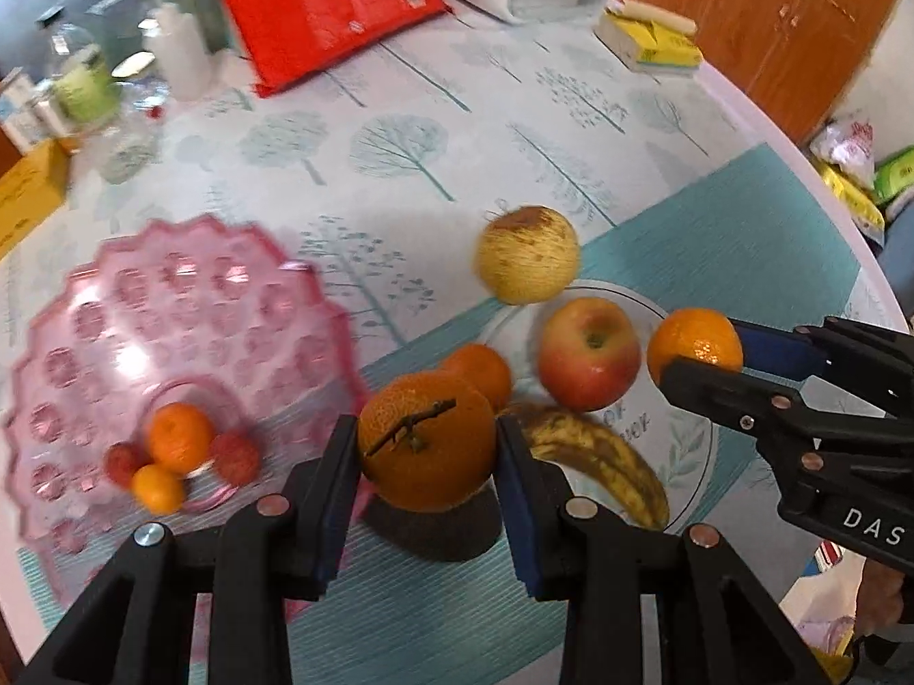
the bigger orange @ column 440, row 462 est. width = 1.4 inches
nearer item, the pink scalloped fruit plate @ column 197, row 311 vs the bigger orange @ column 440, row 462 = the bigger orange
